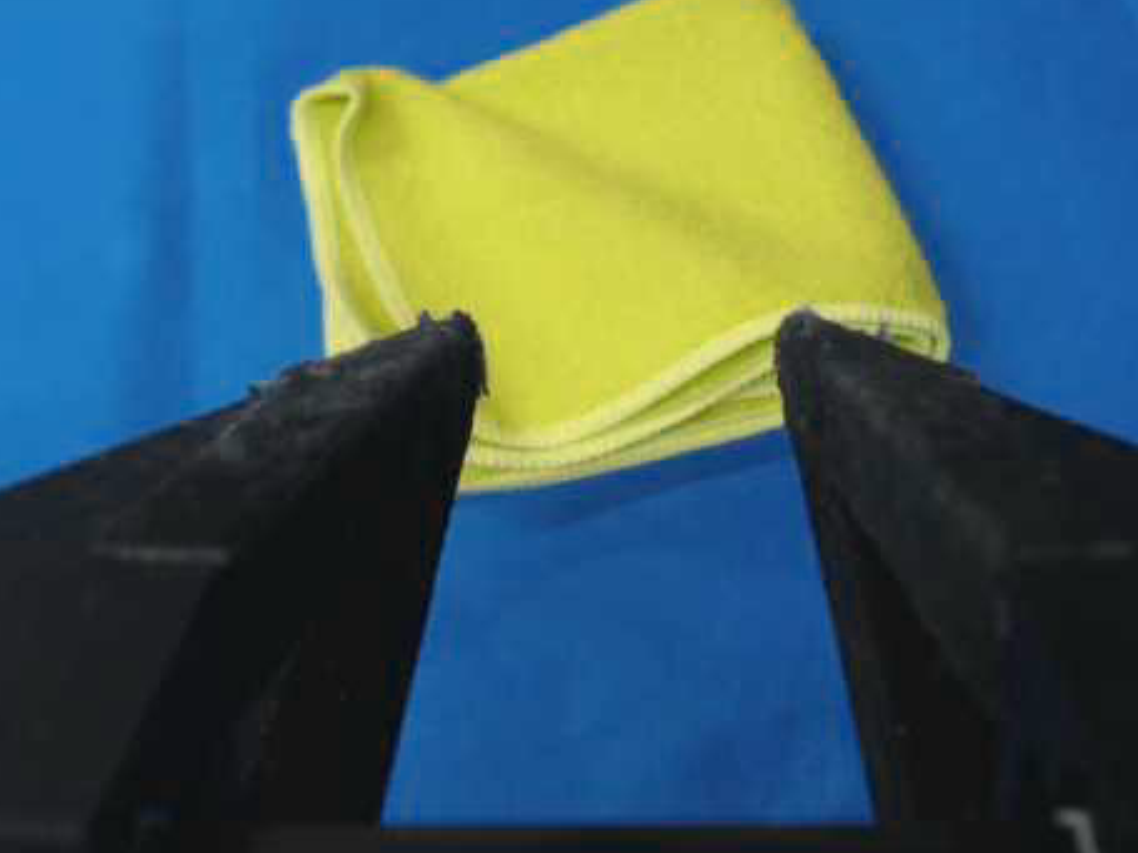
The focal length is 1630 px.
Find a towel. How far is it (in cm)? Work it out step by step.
Location: (651, 183)
Opposite edges: (323, 314), (875, 163)
Apparent size = sqrt((875 - 323)^2 + (314 - 163)^2) = 572 px
Physical size ≈ 14.3 cm
Distance from the camera = focal length * physical size / apparent size = 1630 * 14.3 / 572 = 40.8 cm
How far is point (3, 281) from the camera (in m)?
0.448
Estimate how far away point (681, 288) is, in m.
0.382
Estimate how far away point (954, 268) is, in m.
0.415
